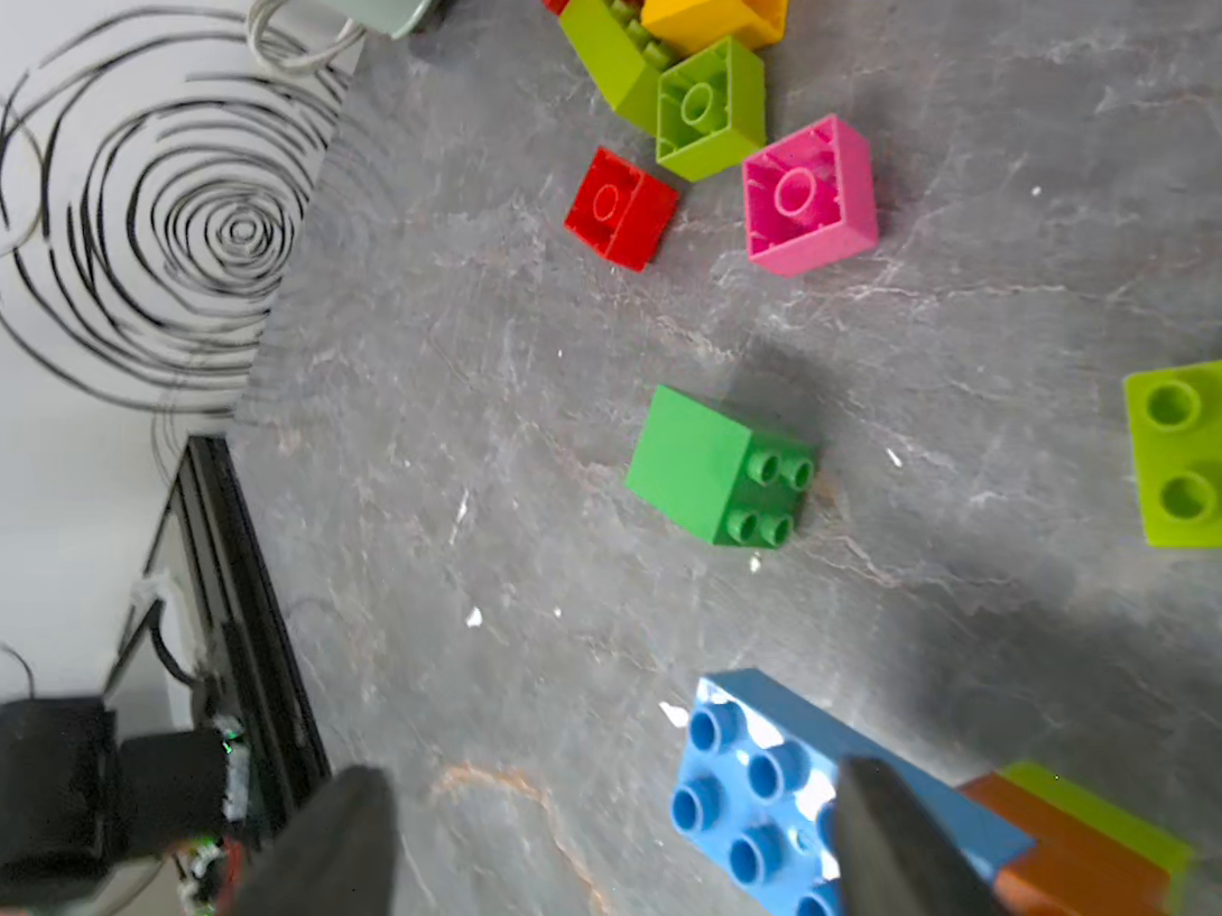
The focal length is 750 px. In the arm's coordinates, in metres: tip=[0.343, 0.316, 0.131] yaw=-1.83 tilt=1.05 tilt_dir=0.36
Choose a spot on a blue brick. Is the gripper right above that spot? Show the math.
Blue brick: at (755, 804)
Spot straight below the gripper: (981, 728)
Error right in the picture: about -0.025 m
Error up in the picture: about -0.011 m
Picture right, in the arm's axes = (cos(yaw), sin(yaw)) = (cos(-1.83), sin(-1.83)) = (-0.256, -0.967)
Picture up, in the arm's axes = (-sin(yaw), cos(yaw)) = (0.967, -0.256)
Move = error right * picture right + error up * picture up = -0.025 * (-0.256, -0.967) + (-0.011) * (0.967, -0.256) = (-0.004, 0.027) m
Target = tip + move = (0.343, 0.316) + (-0.004, 0.027) = (0.339, 0.343) m
Distance to move = sqrt((-0.004)^2 + 0.027^2) = 0.027 m
Lined up (within 0.02 m)? 0.027 >= 0.02, so no
